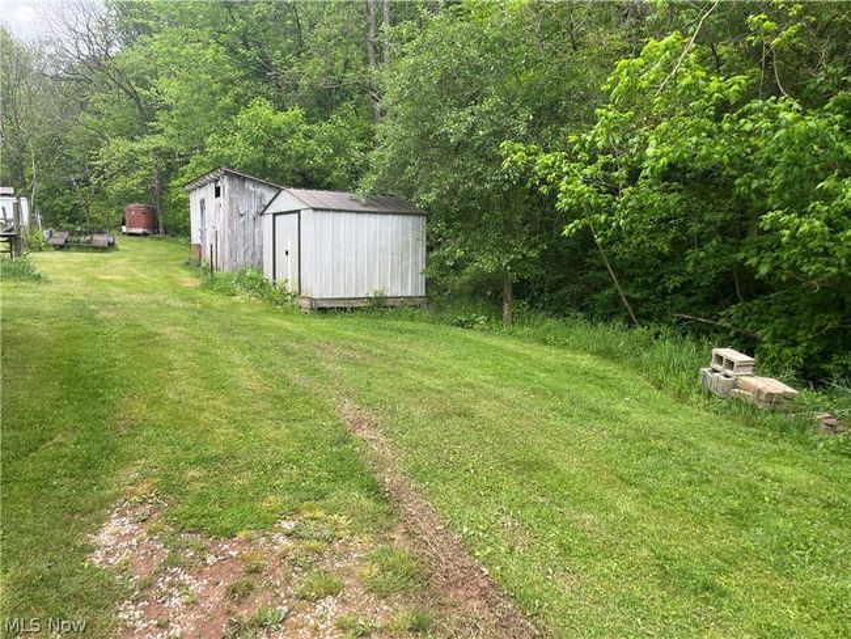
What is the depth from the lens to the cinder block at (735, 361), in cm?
496.5
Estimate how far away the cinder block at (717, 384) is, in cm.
500.0
